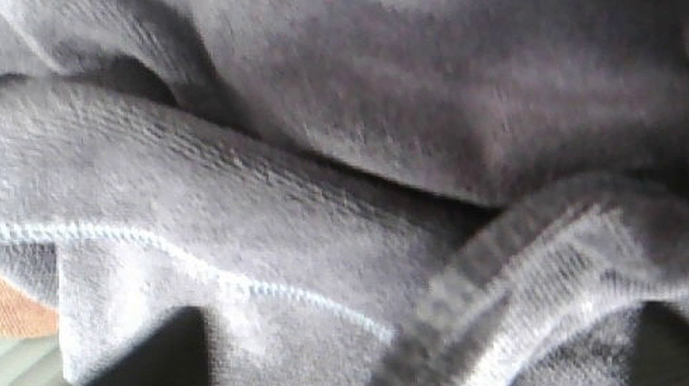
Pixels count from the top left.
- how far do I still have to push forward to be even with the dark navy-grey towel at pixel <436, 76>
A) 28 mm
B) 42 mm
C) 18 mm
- B
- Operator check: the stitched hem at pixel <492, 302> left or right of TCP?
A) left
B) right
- B
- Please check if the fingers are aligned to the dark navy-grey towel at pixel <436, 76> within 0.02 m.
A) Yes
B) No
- B
